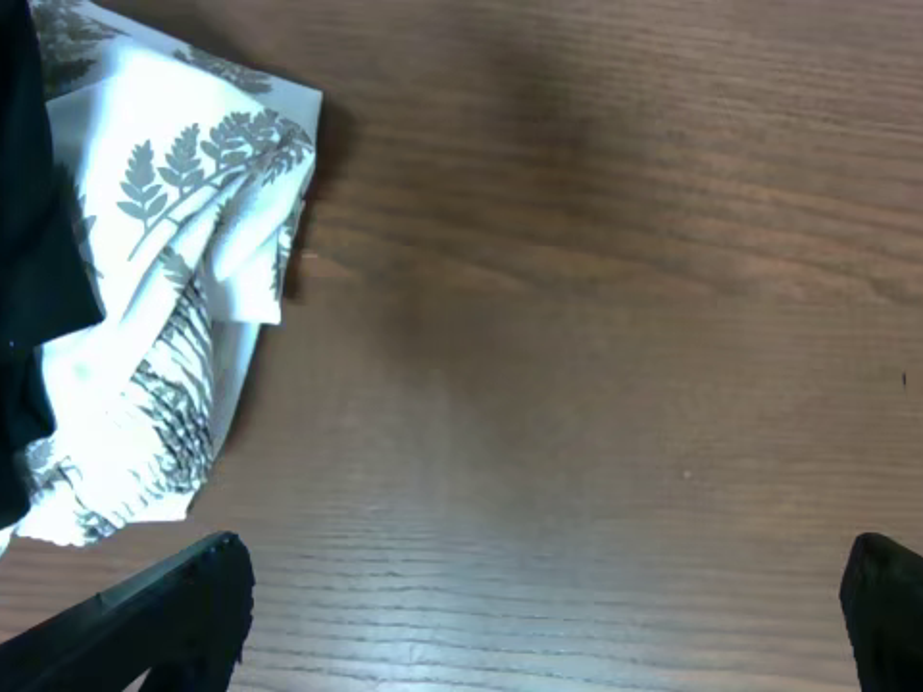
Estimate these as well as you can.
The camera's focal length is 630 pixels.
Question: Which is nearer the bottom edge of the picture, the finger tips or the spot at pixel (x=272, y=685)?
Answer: the spot at pixel (x=272, y=685)

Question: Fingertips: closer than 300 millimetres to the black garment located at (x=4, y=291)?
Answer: yes

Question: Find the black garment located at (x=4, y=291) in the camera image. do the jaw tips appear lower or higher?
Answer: lower

